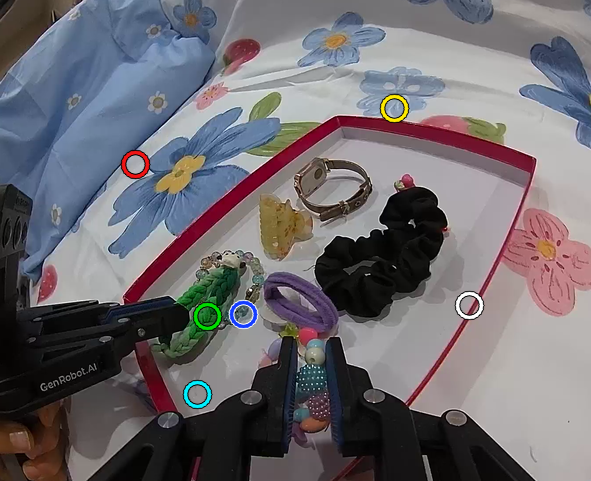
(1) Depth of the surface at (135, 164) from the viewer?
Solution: 43.9 centimetres.
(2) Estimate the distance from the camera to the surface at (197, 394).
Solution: 14.3 centimetres.
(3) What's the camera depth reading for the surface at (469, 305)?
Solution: 12.0 centimetres.
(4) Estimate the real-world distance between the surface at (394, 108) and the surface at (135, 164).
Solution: 44.5 centimetres.
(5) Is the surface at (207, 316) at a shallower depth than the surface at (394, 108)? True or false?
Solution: True.
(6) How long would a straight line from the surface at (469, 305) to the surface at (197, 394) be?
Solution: 16.9 centimetres.
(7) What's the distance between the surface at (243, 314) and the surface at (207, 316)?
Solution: 2.4 centimetres.
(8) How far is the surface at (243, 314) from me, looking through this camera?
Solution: 17.2 centimetres.
